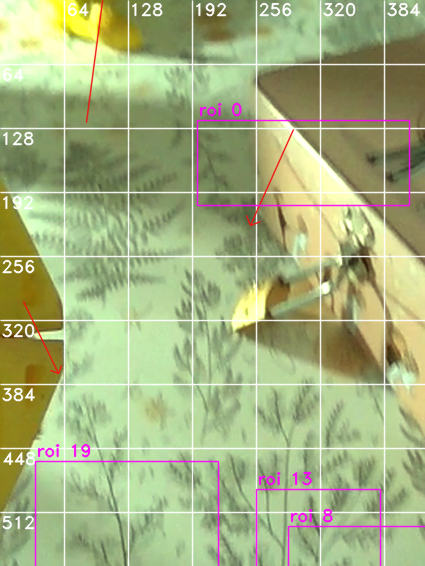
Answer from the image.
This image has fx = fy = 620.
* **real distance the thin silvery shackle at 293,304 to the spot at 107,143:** 0.227 m
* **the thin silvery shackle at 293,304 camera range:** 0.286 m
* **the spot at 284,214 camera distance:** 0.346 m
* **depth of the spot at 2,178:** 0.430 m
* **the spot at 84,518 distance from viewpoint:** 0.259 m
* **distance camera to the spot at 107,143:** 0.452 m
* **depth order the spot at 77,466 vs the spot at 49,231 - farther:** the spot at 49,231
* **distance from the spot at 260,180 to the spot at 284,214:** 0.031 m
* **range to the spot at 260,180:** 0.364 m
